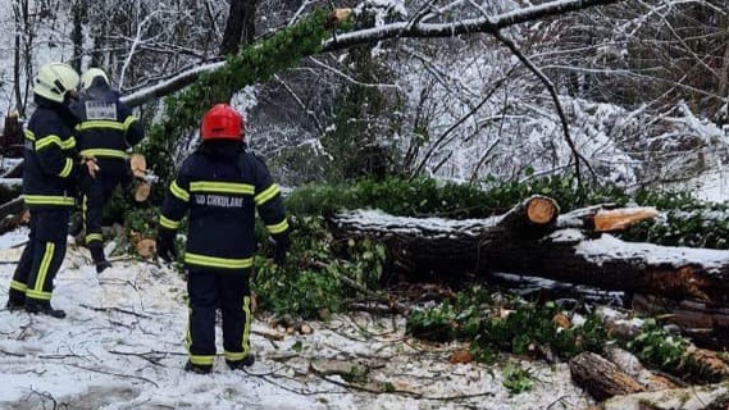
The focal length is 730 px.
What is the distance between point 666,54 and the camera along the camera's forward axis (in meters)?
15.7

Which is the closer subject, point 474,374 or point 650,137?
point 474,374

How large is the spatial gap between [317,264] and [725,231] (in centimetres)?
364

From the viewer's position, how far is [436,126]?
12.3 meters

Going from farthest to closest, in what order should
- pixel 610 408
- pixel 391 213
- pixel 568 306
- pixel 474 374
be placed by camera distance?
pixel 391 213 → pixel 568 306 → pixel 474 374 → pixel 610 408

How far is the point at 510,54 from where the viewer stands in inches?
485

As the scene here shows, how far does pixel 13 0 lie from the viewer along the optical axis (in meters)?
12.7

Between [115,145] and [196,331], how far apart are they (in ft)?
9.73

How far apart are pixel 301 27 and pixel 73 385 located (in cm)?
535

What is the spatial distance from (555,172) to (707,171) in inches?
144

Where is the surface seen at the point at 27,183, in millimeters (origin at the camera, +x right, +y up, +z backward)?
(-2796, 169, -6015)

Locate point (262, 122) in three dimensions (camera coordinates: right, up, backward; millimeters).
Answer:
(-1857, 1464, -13289)

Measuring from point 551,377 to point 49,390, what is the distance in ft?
10.8

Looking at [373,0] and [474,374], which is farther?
[373,0]

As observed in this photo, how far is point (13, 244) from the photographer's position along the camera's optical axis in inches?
324

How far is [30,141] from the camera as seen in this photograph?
5.91 meters

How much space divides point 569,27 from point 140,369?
36.1 ft

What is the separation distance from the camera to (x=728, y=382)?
4.51 meters

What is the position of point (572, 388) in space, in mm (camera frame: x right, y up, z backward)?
(1384, -1235, -4870)

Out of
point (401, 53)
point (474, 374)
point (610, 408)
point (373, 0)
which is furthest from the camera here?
point (401, 53)

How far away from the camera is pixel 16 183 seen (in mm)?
9858

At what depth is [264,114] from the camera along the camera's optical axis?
13.4 metres
